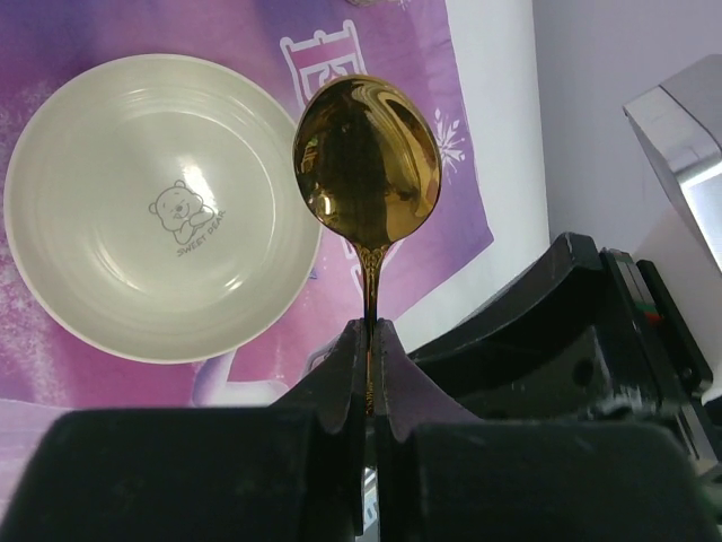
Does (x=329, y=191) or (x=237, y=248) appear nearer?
(x=329, y=191)

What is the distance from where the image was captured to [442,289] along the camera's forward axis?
0.513 meters

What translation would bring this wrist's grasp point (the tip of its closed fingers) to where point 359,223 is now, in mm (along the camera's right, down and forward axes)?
(-3, -33, -23)

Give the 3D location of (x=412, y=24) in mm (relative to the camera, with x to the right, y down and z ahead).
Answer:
(42, -228, 403)

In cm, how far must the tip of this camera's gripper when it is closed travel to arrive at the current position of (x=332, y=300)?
26.3

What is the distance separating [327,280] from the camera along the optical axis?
1.318 feet

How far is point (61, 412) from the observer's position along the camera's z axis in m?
0.284

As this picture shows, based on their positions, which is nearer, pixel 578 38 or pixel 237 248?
pixel 237 248

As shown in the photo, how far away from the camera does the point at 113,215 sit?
10.95 inches

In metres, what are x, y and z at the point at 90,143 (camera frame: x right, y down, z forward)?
(-0.167, -0.077, 0.263)

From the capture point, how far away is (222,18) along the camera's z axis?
298 millimetres

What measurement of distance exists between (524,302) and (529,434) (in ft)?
0.431

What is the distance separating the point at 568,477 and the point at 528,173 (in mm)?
601

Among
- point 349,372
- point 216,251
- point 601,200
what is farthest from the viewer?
point 601,200

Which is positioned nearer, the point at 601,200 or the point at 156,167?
the point at 156,167

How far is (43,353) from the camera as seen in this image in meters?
0.270

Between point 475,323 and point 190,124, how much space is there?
23.7cm

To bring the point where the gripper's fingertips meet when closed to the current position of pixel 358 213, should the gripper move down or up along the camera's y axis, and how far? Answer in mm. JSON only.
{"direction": "up", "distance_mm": 36}

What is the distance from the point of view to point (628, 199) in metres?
0.590

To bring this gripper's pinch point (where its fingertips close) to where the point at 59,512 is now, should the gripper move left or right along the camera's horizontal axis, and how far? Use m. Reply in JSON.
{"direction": "left", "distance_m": 0.022}

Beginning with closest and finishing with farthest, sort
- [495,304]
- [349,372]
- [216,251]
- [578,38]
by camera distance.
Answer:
[349,372]
[495,304]
[216,251]
[578,38]

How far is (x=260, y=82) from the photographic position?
1.060 ft

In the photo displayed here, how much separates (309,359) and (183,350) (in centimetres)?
12.7

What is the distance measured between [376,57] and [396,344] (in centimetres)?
34.1

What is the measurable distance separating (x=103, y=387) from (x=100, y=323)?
0.172ft

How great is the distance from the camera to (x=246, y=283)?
0.345 m

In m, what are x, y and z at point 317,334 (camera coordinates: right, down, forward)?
(-0.045, 0.058, 0.405)
